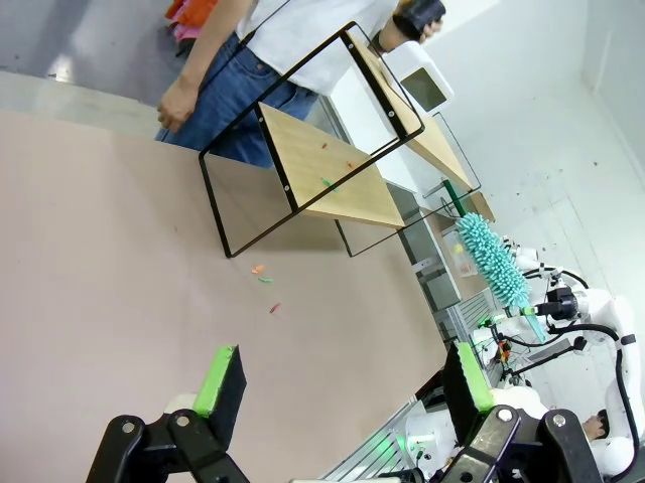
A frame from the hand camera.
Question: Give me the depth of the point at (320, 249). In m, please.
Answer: 0.812 meters

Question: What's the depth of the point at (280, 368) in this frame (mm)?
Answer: 556 millimeters

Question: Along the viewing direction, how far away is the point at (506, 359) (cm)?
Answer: 218.5 centimeters

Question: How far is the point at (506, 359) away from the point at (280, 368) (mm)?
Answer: 2171 millimeters

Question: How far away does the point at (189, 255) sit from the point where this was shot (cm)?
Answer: 51.4 centimeters

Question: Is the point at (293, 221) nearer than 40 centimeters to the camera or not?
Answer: No

